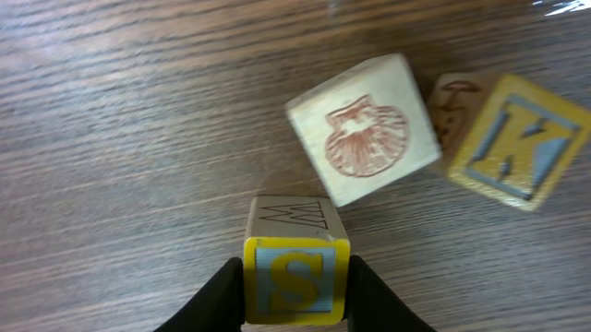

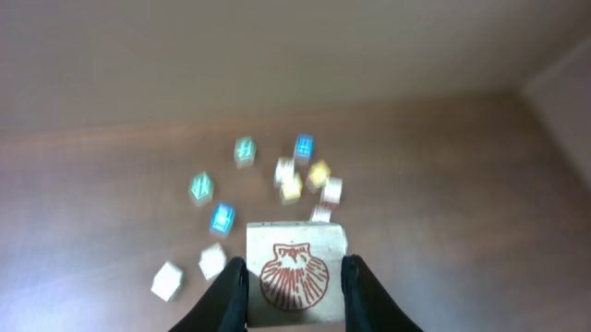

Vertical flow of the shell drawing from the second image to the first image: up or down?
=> Up
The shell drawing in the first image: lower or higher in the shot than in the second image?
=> Higher
